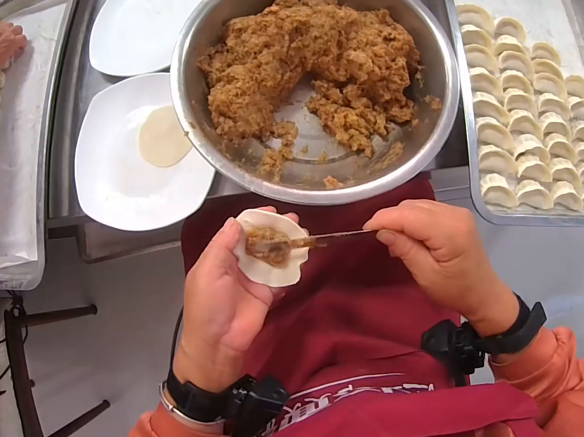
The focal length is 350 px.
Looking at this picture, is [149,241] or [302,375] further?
[149,241]

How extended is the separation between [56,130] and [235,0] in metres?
0.298

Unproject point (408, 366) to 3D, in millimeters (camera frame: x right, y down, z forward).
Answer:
(136, 180, 378)

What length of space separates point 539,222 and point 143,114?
0.474 m

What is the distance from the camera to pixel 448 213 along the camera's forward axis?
229 mm

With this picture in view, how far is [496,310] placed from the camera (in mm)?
234

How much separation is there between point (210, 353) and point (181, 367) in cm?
2.9

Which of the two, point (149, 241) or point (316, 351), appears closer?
point (316, 351)

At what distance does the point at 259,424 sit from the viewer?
0.270 m

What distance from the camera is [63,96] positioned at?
1.340 ft

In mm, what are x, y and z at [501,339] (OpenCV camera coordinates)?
(170, 104, 240)

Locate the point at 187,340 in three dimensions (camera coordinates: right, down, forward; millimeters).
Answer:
(-81, 95, 251)

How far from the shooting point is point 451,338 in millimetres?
273

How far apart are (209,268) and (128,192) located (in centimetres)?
16.6

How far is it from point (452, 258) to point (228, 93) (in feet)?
0.820

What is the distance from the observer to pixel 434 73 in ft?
1.056

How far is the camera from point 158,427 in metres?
0.250

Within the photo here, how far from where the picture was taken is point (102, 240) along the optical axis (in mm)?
812

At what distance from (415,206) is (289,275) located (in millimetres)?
120

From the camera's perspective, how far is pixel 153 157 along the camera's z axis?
1.194ft
